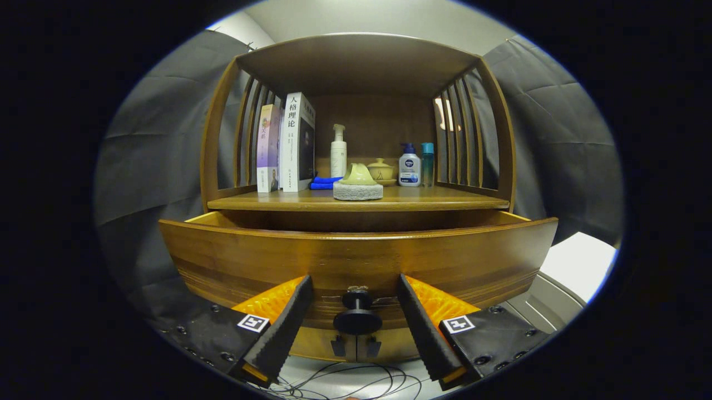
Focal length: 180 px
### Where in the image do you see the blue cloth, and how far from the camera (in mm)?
(324,183), 415 mm

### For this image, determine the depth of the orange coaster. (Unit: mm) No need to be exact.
no orange coaster in view

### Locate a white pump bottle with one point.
(337,151)

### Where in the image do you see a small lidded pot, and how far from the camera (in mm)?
(380,169), 456 mm

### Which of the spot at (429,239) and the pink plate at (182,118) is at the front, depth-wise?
not in this picture

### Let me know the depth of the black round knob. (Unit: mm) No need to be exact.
around 109 mm

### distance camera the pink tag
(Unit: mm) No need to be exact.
not in the image

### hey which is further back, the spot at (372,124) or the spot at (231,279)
the spot at (372,124)

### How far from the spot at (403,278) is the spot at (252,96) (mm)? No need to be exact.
around 536 mm

